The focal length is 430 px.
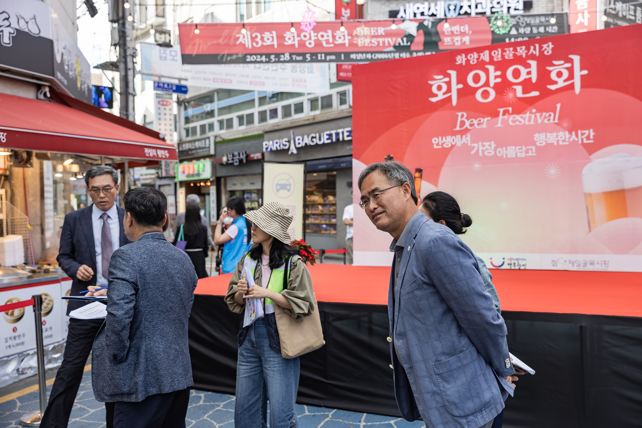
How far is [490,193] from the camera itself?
5.20m

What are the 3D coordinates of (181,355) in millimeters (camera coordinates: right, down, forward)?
(-672, 684, 2102)

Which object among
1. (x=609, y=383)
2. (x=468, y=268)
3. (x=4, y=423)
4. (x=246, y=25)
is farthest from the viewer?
(x=246, y=25)

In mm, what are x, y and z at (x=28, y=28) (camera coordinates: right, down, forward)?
(-3727, -2356, 5531)

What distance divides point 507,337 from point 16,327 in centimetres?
477

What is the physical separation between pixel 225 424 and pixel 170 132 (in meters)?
14.2

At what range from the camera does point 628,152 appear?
4.64 m

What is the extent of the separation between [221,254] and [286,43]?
11.3ft

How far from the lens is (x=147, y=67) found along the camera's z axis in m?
7.40

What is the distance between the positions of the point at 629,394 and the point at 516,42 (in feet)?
12.4

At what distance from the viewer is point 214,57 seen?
6.99 m

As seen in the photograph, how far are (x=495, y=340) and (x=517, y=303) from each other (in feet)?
6.97

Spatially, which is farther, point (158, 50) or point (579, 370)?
point (158, 50)

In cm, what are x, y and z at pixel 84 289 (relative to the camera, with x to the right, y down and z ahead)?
(-169, 54, 311)

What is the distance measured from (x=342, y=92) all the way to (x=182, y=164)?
10993 mm

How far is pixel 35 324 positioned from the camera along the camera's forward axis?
11.7ft

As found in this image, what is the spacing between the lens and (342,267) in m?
6.11

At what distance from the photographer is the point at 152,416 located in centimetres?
199

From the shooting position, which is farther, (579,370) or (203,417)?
(203,417)

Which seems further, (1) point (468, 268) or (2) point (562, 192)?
(2) point (562, 192)

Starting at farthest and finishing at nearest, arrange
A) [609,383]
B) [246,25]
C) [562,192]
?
[246,25] → [562,192] → [609,383]

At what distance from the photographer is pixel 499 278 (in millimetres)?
4707

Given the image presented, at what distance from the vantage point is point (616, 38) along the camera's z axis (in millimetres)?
4625
